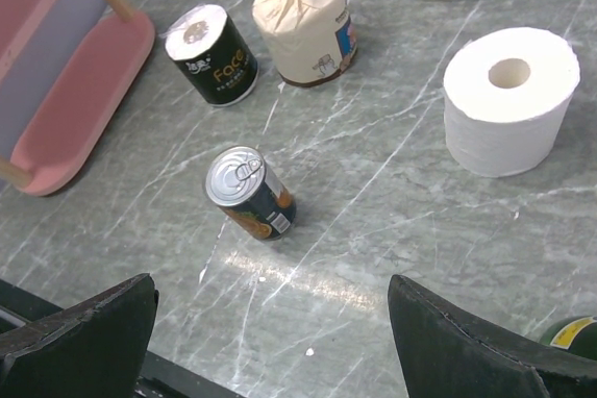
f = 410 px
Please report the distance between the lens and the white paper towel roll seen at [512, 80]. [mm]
I'd estimate 394 millimetres.
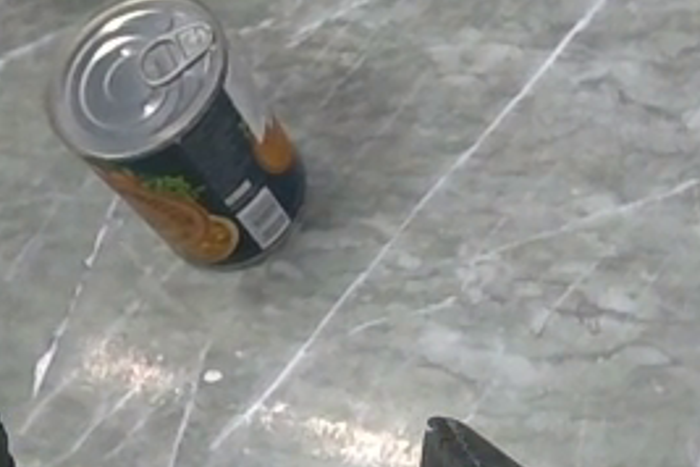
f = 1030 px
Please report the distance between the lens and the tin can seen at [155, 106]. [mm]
I'd estimate 380 millimetres.
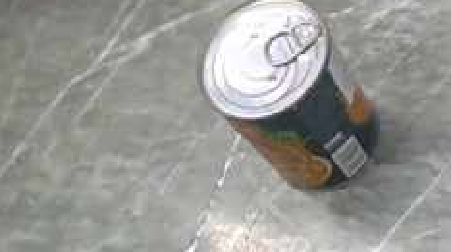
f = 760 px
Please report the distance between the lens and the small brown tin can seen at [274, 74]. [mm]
I'd estimate 393 millimetres.
